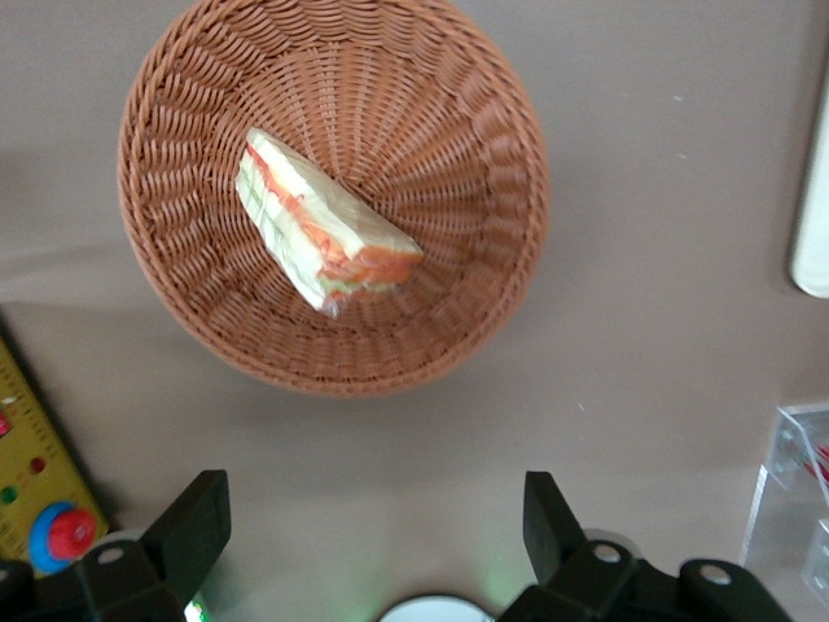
Input: What horizontal direction, left or right, takes the sandwich at [323, 223] to the basket at [505, 157] in this picture?
Output: Right.
Input: To avoid the basket at [505, 157], does the gripper need to move down or up in the image?
Output: Down.
Input: gripper goes 7 cm forward, fingertips past the sandwich at [323, 223]? Yes or no?
Output: No.
